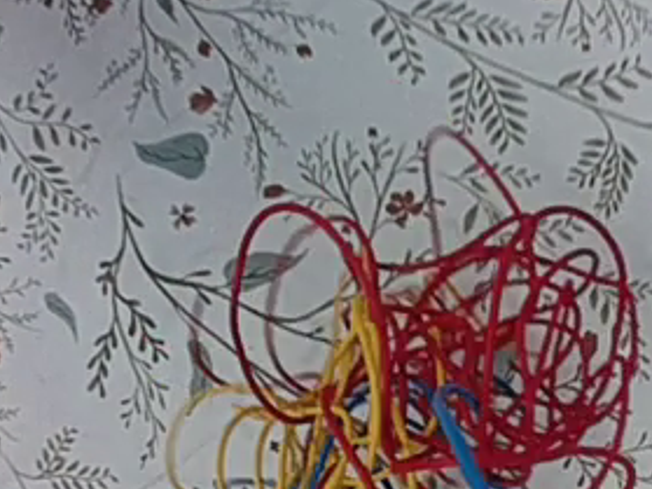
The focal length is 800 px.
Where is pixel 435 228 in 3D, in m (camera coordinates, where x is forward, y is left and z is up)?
(0.293, -0.041, 0.006)

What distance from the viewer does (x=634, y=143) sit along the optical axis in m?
0.286

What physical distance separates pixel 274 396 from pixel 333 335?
31 millimetres

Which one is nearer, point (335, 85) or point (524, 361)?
point (524, 361)

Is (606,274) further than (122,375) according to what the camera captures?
No

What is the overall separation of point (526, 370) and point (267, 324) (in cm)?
9.6

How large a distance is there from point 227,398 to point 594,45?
19.8 centimetres

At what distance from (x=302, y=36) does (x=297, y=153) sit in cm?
5.2

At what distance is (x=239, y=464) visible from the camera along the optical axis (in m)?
0.283

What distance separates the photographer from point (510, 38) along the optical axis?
1.008 ft

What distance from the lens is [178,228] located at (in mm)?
312

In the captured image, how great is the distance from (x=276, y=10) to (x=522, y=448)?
0.203m

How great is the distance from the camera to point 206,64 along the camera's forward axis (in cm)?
33.0

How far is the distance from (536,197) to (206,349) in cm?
13.6

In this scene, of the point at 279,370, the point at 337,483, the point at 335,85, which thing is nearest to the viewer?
the point at 337,483

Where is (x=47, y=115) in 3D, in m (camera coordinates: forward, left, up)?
(0.339, 0.125, 0.054)

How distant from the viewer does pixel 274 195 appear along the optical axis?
0.308 metres

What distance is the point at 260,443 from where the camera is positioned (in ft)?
0.932

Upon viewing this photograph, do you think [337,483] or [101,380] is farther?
[101,380]

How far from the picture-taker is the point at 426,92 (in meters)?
0.308

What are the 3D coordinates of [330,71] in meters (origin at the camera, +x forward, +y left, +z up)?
(0.318, -0.001, 0.070)

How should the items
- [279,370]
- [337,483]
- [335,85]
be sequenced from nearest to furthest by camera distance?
[337,483] < [279,370] < [335,85]

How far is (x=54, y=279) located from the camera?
0.317 metres
